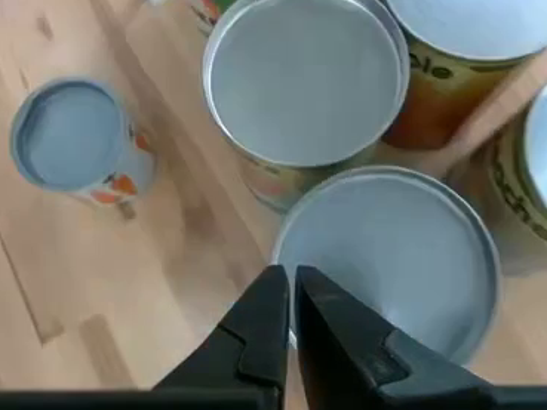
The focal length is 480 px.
estimated depth of point (163,360) (cm) = 28.2
estimated depth of point (503,54) (cm) = 15.3
estimated depth of point (43,184) (cm) = 24.7
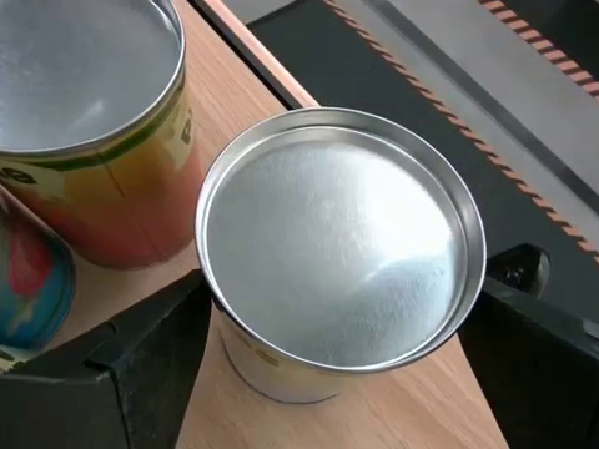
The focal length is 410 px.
estimated depth of point (518,392) (cm) = 8.1
estimated depth of point (43,262) (cm) = 14.7
estimated depth of point (544,79) (cm) = 151.9
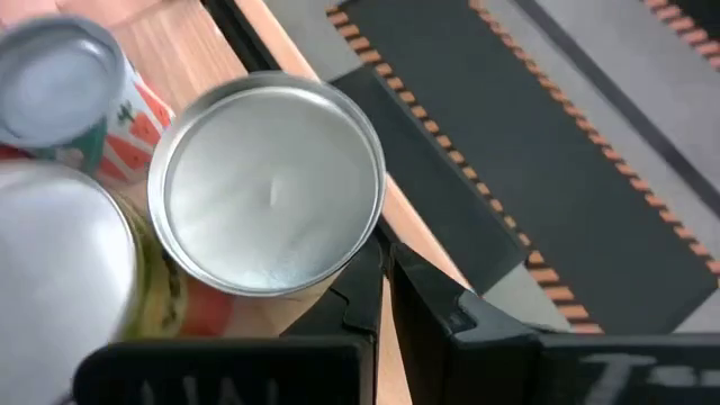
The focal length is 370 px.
estimated depth of point (392,111) (cm) = 66.4
estimated depth of point (657,217) (cm) = 113.9
estimated depth of point (672,224) (cm) = 113.5
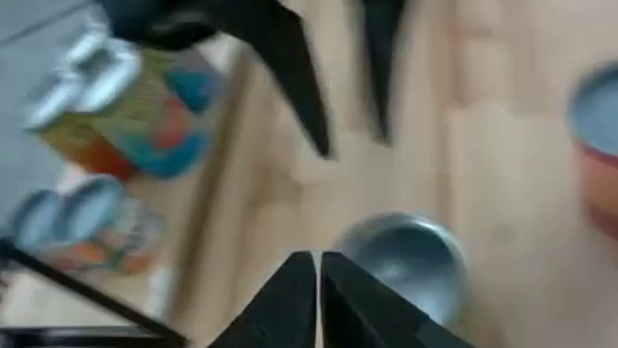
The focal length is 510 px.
estimated depth of point (222,301) (cm) = 40.5
estimated depth of point (93,125) (cm) = 39.1
estimated depth of point (483,334) (cm) = 30.6
